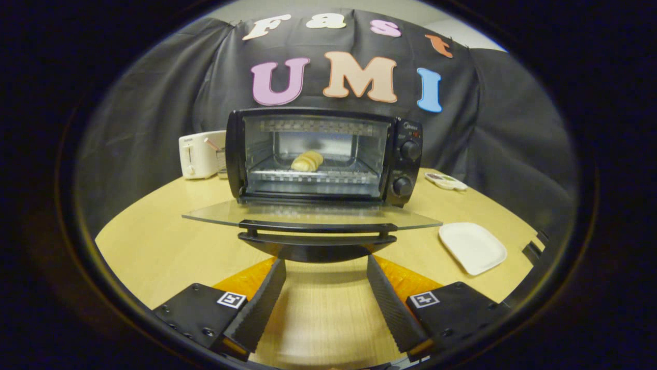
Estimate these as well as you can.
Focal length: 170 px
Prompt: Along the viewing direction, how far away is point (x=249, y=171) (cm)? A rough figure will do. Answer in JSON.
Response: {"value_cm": 27}

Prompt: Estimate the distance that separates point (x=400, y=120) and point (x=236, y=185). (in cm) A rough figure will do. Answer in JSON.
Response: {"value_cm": 30}

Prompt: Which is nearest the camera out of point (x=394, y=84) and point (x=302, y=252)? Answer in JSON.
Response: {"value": "point (x=302, y=252)"}

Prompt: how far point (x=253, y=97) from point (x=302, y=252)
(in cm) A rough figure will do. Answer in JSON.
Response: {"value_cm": 82}

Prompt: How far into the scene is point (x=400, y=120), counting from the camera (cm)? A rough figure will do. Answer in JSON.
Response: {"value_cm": 26}

